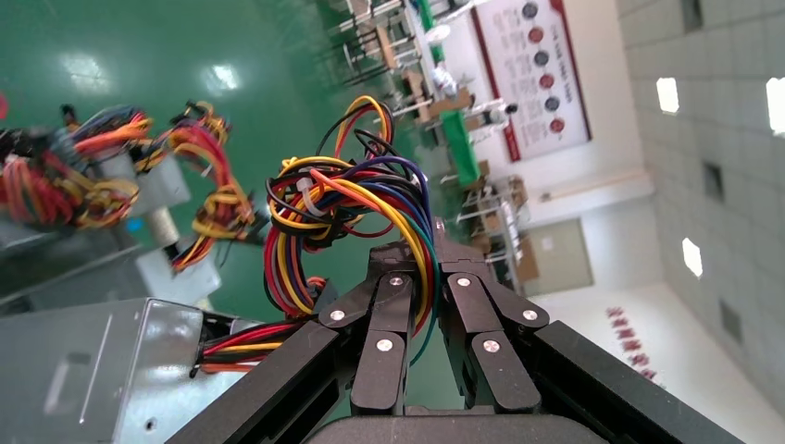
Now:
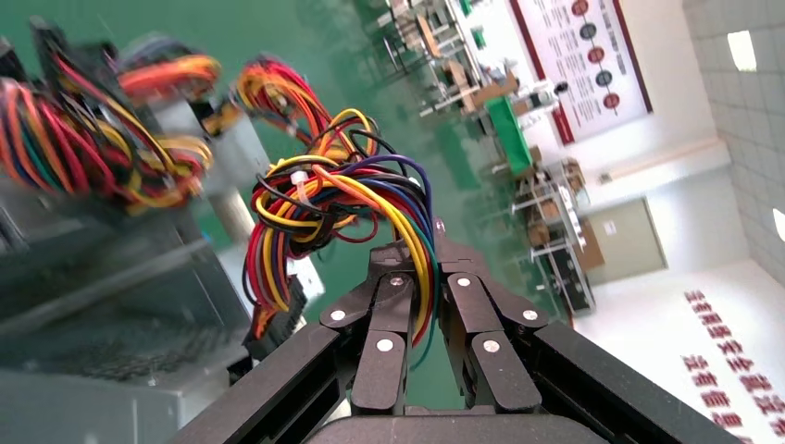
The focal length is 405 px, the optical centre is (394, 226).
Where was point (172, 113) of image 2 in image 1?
[113, 162]
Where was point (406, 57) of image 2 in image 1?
[364, 65]
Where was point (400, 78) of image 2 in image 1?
[357, 83]
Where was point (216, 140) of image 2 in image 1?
[145, 174]
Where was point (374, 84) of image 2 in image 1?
[331, 86]
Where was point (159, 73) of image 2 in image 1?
[106, 138]
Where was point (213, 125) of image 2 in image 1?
[142, 166]
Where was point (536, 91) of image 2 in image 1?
[489, 108]
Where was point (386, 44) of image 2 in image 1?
[345, 50]
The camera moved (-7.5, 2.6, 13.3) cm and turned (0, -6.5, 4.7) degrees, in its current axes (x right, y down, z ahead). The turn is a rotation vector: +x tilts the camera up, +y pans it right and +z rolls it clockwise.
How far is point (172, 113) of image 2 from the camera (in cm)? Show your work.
Same point in image 1: (113, 162)
Lens distortion: small
With the camera's turn undone = (113, 162) rotated by (0, 6.5, -4.7) degrees = (172, 186)
Shift in y = 186 − 113 = 73 px
Pixels from centre = 186 − 226 = -40 px
Depth = (focal length × move down − pixels from centre × move ahead) / shift = (405 × 2.6 − (-40) × 13.3) / 73 = (1053 − (-532)) / 73 = 1585 / 73 = 21.7 cm
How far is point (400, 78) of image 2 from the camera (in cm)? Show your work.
Same point in image 1: (357, 83)
Lens distortion: small
With the camera's turn undone = (357, 83) rotated by (0, 6.5, -4.7) degrees = (391, 85)
Shift in x = 391 − 400 = -9 px, too small to triangulate
Estimated depth ≈ 399.5 cm
